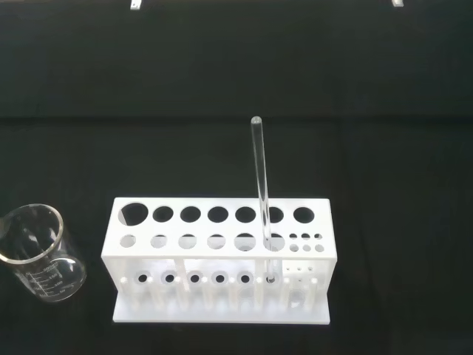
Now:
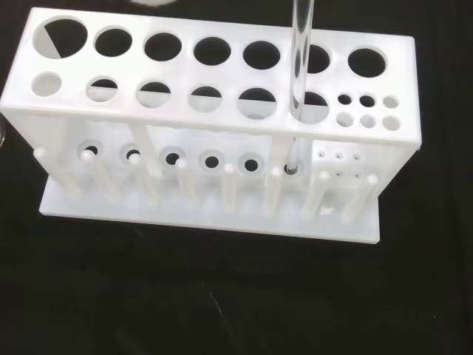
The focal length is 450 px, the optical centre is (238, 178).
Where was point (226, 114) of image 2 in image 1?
[228, 249]
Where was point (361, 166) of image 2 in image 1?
[313, 274]
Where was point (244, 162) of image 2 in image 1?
[240, 277]
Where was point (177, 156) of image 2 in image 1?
[198, 276]
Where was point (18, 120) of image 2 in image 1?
[109, 263]
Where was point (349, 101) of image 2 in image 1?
[295, 237]
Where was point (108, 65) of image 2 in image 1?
[161, 227]
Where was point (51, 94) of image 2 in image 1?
[130, 246]
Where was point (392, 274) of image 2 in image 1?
[340, 343]
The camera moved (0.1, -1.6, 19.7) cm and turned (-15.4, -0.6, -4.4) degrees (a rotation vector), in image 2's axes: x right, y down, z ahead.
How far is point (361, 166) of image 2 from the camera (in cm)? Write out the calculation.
Same point in image 1: (313, 274)
Lens distortion: small
Corrected for the turn = (313, 274) rotated by (15.4, 0.6, 4.4) degrees = (313, 157)
Parallax in x = 313 - 361 = -48 px
Pixels from centre = 313 - 238 = 75 px
Depth = (focal length · move right - pixels from centre · move ahead) / parallax = (450 · 0.1 - 75 · 19.7) / (-48) = (45 - 1477.5) / (-48) = -1432.5 / (-48) = 29.8 cm
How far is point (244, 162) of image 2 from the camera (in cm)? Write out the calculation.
Same point in image 1: (240, 277)
Lens distortion: small
Corrected for the turn = (240, 277) rotated by (15.4, 0.6, 4.4) degrees = (242, 155)
Parallax in y = 155 - 162 = -7 px, too small to triangulate
Estimated depth ≈ 32.3 cm
